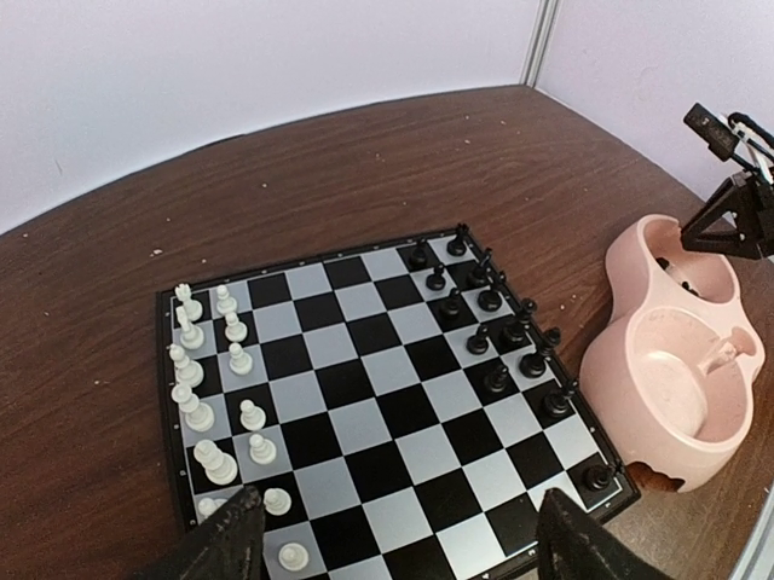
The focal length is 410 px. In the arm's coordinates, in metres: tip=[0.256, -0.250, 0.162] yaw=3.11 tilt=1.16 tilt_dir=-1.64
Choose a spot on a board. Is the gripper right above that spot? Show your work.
Board: at (417, 471)
Where the gripper would land: (378, 559)
Offset right in the picture ≈ 0.021 m
Offset up in the picture ≈ 0.054 m
Picture right, in the arm's axes = (cos(yaw), sin(yaw)) = (cos(3.11), sin(3.11)) = (-1.000, 0.032)
Picture up, in the arm's axes = (-sin(yaw), cos(yaw)) = (-0.032, -1.000)
Move = offset right × picture right + offset up × picture up = 0.021 × (-1.000, 0.032) + 0.054 × (-0.032, -1.000) = (-0.023, -0.053) m
New position = tip + move = (0.256, -0.250) + (-0.023, -0.053) = (0.233, -0.303) m
Distance to move = √((-0.023)² + (-0.053)²) = 0.058 m
Lined up (within 0.02 m)? 0.058 ≥ 0.02, so no
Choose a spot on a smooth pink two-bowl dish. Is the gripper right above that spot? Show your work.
Smooth pink two-bowl dish: at (673, 365)
Where the gripper would land: (378, 559)
Offset right in the picture ≈ 0.254 m
Offset up in the picture ≈ 0.139 m
Picture right, in the arm's axes = (cos(yaw), sin(yaw)) = (cos(3.11), sin(3.11)) = (-1.000, 0.032)
Picture up, in the arm's axes = (-sin(yaw), cos(yaw)) = (-0.032, -1.000)
Move = offset right × picture right + offset up × picture up = 0.254 × (-1.000, 0.032) + 0.139 × (-0.032, -1.000) = (-0.258, -0.131) m
New position = tip + move = (0.256, -0.250) + (-0.258, -0.131) = (-0.002, -0.381) m
Distance to move = √((-0.258)² + (-0.131)²) = 0.289 m
Lined up (within 0.02 m)? 0.289 ≥ 0.02, so no
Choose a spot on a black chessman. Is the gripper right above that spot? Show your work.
Black chessman: at (533, 363)
Where the gripper would land: (378, 559)
Offset right in the picture ≈ 0.105 m
Offset up in the picture ≈ 0.130 m
Picture right, in the arm's axes = (cos(yaw), sin(yaw)) = (cos(3.11), sin(3.11)) = (-1.000, 0.032)
Picture up, in the arm's axes = (-sin(yaw), cos(yaw)) = (-0.032, -1.000)
Move = offset right × picture right + offset up × picture up = 0.105 × (-1.000, 0.032) + 0.130 × (-0.032, -1.000) = (-0.109, -0.127) m
New position = tip + move = (0.256, -0.250) + (-0.109, -0.127) = (0.147, -0.377) m
Distance to move = √((-0.109)² + (-0.127)²) = 0.167 m
Lined up (within 0.02 m)? 0.167 ≥ 0.02, so no
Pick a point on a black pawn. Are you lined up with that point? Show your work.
Black pawn: at (477, 344)
Where the gripper would land: (378, 559)
Offset right in the picture ≈ 0.064 m
Offset up in the picture ≈ 0.143 m
Picture right, in the arm's axes = (cos(yaw), sin(yaw)) = (cos(3.11), sin(3.11)) = (-1.000, 0.032)
Picture up, in the arm's axes = (-sin(yaw), cos(yaw)) = (-0.032, -1.000)
Move = offset right × picture right + offset up × picture up = 0.064 × (-1.000, 0.032) + 0.143 × (-0.032, -1.000) = (-0.069, -0.141) m
New position = tip + move = (0.256, -0.250) + (-0.069, -0.141) = (0.187, -0.391) m
Distance to move = √((-0.069)² + (-0.141)²) = 0.157 m
Lined up (within 0.02 m)? 0.157 ≥ 0.02, so no
